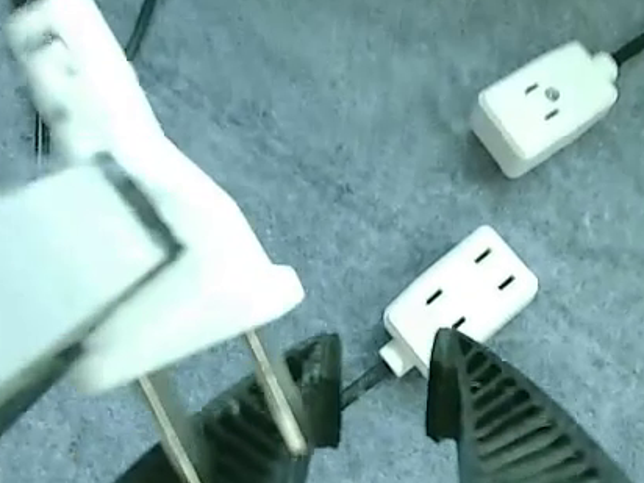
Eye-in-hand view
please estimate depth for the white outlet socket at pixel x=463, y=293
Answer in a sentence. The range from the camera to the white outlet socket at pixel x=463, y=293 is 0.225 m.
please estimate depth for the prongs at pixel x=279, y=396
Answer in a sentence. The range from the camera to the prongs at pixel x=279, y=396 is 0.098 m.
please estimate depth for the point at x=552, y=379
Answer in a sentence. The range from the camera to the point at x=552, y=379 is 0.239 m.
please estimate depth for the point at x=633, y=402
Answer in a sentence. The range from the camera to the point at x=633, y=402 is 0.237 m.
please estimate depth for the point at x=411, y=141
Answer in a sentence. The range from the camera to the point at x=411, y=141 is 0.255 m.
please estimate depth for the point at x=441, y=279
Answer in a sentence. The range from the camera to the point at x=441, y=279 is 0.226 m.
